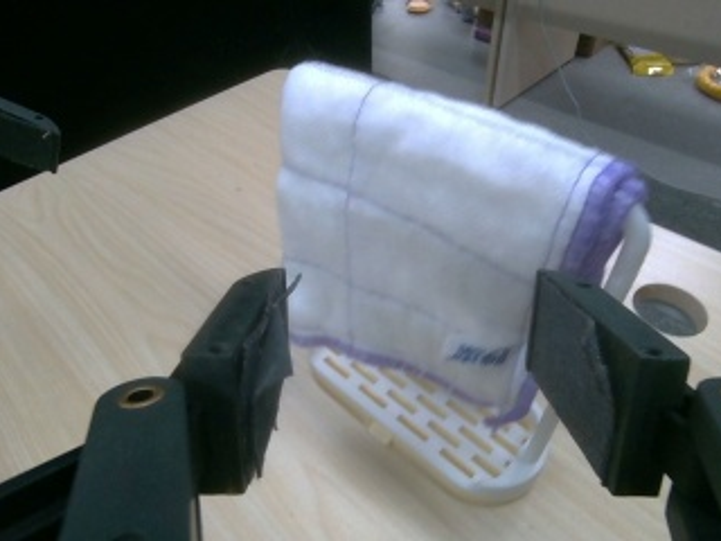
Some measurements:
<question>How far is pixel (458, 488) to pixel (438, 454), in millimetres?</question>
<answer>20</answer>
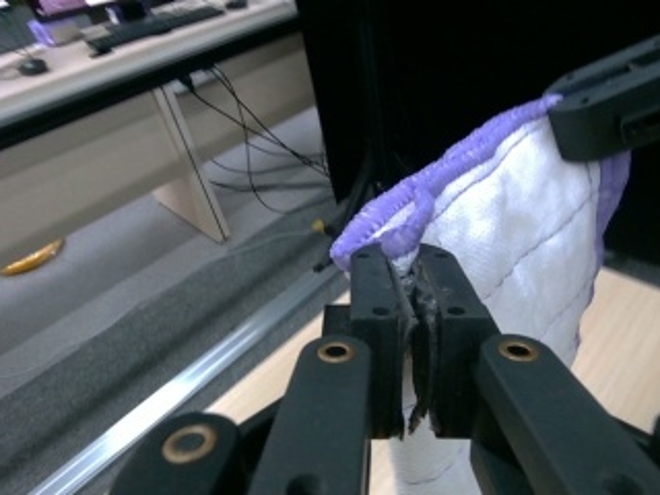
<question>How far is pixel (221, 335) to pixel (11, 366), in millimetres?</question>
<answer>661</answer>
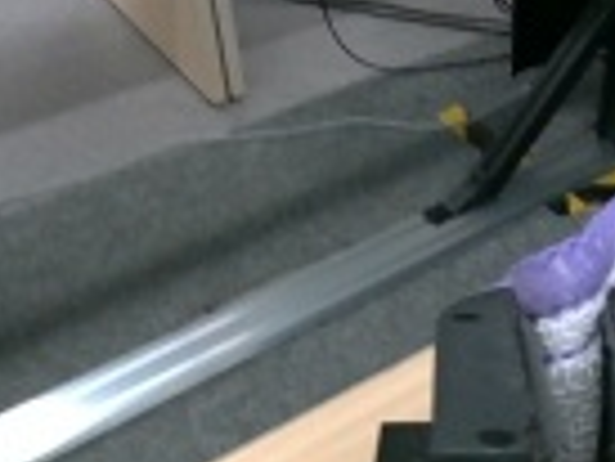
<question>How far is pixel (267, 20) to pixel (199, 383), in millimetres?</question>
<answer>856</answer>
